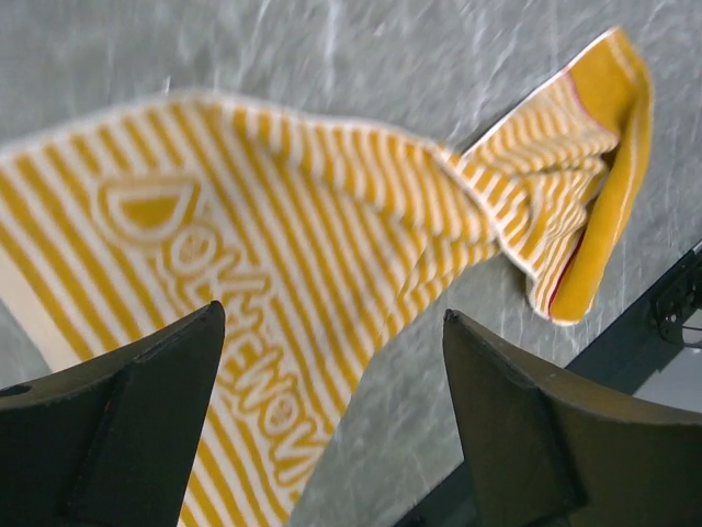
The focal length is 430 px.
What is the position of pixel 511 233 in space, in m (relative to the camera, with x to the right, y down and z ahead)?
(0.141, -0.029, 0.373)

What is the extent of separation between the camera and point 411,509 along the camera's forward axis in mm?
425

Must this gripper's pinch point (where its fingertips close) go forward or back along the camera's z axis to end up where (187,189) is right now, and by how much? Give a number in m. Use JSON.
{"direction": "forward", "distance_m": 0.148}

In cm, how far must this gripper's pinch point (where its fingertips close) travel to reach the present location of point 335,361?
20.1

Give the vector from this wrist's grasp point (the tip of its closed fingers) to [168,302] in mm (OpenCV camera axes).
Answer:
(-121, 8, 152)

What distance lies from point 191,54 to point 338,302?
21.0 centimetres

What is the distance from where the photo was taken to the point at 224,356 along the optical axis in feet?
1.052

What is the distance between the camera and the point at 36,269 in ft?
0.869

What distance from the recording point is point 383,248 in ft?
1.168

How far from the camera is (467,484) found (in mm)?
451

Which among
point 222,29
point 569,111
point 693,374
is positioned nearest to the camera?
point 222,29

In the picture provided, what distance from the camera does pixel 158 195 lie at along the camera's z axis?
0.290 meters

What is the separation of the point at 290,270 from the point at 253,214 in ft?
0.168

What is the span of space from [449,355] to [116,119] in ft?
0.848

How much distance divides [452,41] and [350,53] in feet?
0.349

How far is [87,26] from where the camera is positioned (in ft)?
0.868

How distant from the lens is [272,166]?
12.67 inches

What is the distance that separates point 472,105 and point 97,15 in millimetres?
306

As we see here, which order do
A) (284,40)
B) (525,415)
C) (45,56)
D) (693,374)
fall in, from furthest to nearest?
(693,374) > (284,40) > (45,56) > (525,415)

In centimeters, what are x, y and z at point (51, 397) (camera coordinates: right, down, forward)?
(-4.9, 2.2, 7.0)

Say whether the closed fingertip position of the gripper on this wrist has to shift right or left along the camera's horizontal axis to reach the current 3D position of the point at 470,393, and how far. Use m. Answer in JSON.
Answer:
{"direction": "right", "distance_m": 0.039}

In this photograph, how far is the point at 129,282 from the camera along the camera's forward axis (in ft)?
0.946

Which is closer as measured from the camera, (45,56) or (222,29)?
(45,56)

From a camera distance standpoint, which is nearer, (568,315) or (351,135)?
(351,135)

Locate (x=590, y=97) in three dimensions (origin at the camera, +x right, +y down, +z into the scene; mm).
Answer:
(266, -186, 469)

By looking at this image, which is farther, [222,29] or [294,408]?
[294,408]

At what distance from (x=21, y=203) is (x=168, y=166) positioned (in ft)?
0.289
